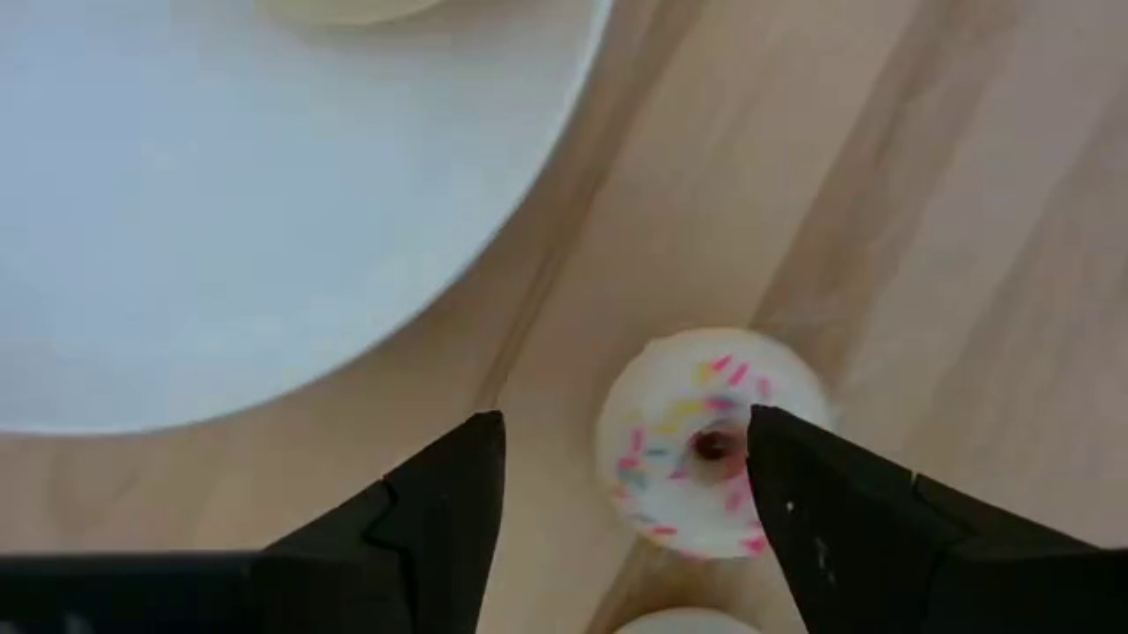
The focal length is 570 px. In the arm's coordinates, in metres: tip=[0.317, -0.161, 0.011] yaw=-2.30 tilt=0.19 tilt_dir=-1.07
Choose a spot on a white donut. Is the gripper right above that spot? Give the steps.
White donut: at (688, 390)
Spot straight below the gripper: (611, 401)
Error right in the picture ≈ 0.014 m
Error up in the picture ≈ 0.003 m
Picture right, in the arm's axes = (cos(yaw), sin(yaw)) = (cos(-2.30), sin(-2.30)) = (-0.666, -0.746)
Picture up, in the arm's axes = (-sin(yaw), cos(yaw)) = (0.746, -0.666)
Move = error right × picture right + error up × picture up = 0.014 × (-0.666, -0.746) + 0.003 × (0.746, -0.666) = (-0.007, -0.012) m
Goal = tip + move = (0.317, -0.161) + (-0.007, -0.012) = (0.310, -0.173) m
Distance to move = √((-0.007)² + (-0.012)²) = 0.014 m
Lined up (within 0.02 m)? 0.014 < 0.02, so yes
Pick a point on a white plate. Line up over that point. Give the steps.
White plate: at (268, 175)
Spot straight below the gripper: (611, 401)
Error right in the picture ≈ -0.069 m
Error up in the picture ≈ 0.047 m
Picture right, in the arm's axes = (cos(yaw), sin(yaw)) = (cos(-2.30), sin(-2.30)) = (-0.666, -0.746)
Picture up, in the arm's axes = (-sin(yaw), cos(yaw)) = (0.746, -0.666)
Move = error right × picture right + error up × picture up = -0.069 × (-0.666, -0.746) + 0.047 × (0.746, -0.666) = (0.081, 0.020) m
Goal = tip + move = (0.317, -0.161) + (0.081, 0.020) = (0.398, -0.141) m
Distance to move = √(0.081² + 0.020²) = 0.083 m
Lined up before moving (within 0.02 m)? 0.083 ≥ 0.02, so no
